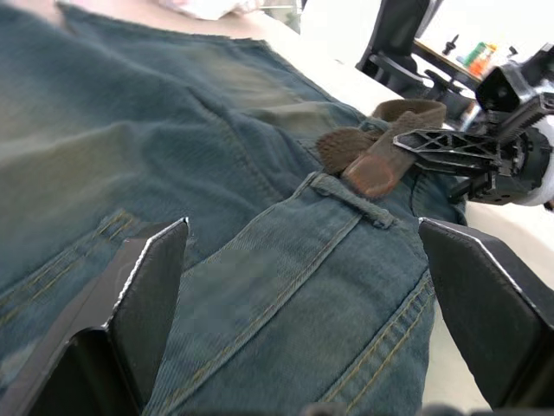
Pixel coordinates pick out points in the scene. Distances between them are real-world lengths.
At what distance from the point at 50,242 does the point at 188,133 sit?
0.407ft

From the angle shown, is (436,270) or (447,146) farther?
(447,146)

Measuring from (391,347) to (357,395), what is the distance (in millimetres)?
31

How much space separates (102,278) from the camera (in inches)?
2.57

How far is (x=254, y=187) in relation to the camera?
0.746 feet

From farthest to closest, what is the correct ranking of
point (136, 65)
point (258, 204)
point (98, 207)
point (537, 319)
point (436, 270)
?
point (136, 65)
point (258, 204)
point (98, 207)
point (436, 270)
point (537, 319)

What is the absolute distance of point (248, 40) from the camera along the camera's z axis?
480mm

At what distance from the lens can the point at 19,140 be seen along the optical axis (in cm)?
17.9

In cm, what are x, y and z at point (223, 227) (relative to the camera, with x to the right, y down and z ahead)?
(-3.0, 1.1, 19.0)

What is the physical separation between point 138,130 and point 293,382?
180 millimetres

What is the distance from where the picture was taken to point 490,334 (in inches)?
2.75

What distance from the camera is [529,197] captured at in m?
0.26

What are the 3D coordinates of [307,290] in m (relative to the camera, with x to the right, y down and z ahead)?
(0.015, 0.041, 0.170)

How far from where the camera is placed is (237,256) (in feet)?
0.57

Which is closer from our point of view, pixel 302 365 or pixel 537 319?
pixel 537 319

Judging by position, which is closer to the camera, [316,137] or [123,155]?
[123,155]

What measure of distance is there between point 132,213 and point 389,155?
19.4cm

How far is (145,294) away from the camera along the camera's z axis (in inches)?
2.75

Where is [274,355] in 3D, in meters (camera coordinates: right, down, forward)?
(-0.001, 0.060, 0.138)

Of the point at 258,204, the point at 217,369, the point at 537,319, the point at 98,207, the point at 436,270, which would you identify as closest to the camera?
the point at 537,319

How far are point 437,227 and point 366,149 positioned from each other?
0.19 meters

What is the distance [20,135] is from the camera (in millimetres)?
182

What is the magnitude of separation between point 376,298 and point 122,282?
0.464 ft
